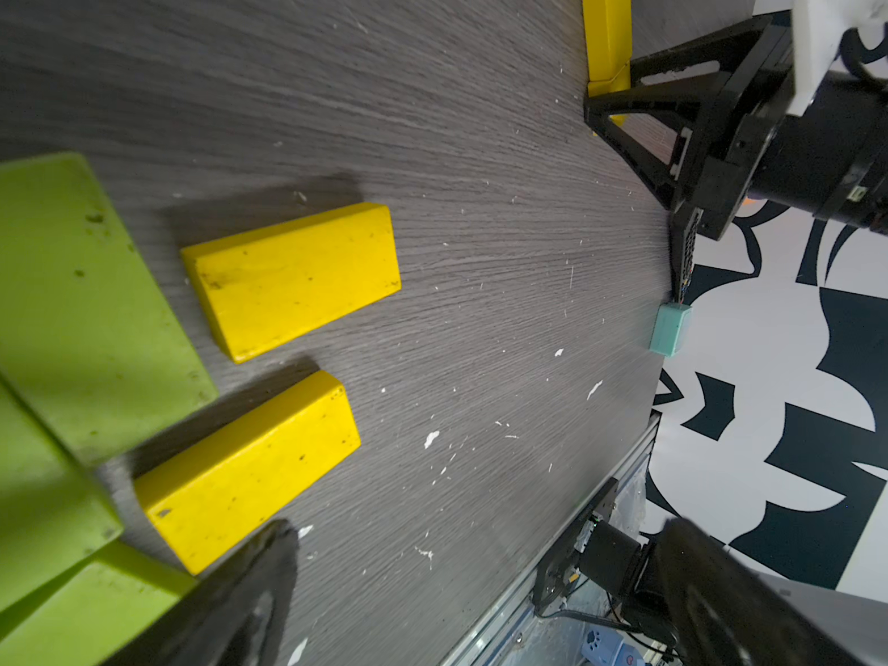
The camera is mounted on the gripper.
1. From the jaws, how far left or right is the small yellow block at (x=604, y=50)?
7.6 centimetres right, approximately.
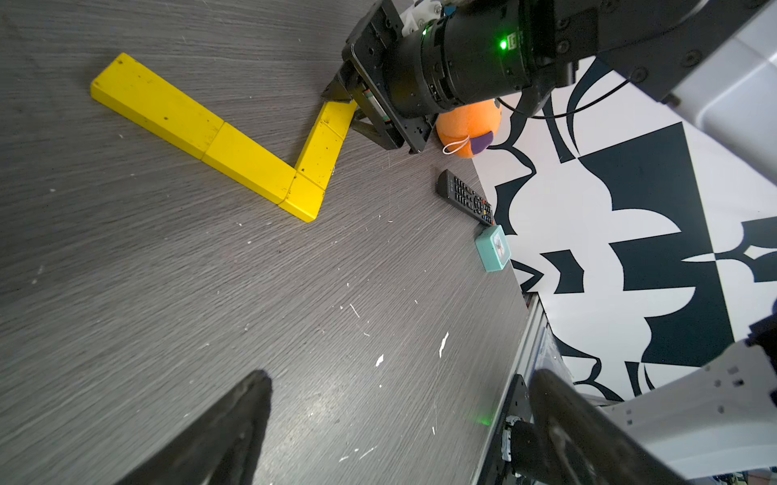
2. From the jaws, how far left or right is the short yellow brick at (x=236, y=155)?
11.9 centimetres left, approximately.
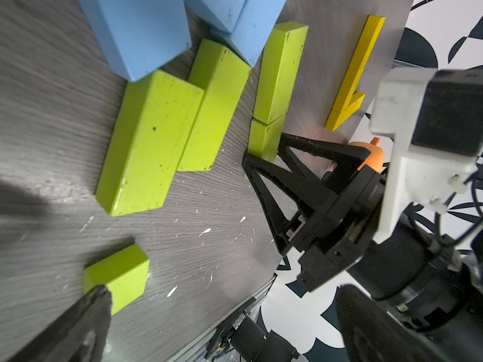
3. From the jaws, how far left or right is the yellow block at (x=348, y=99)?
19.6 centimetres right, approximately.
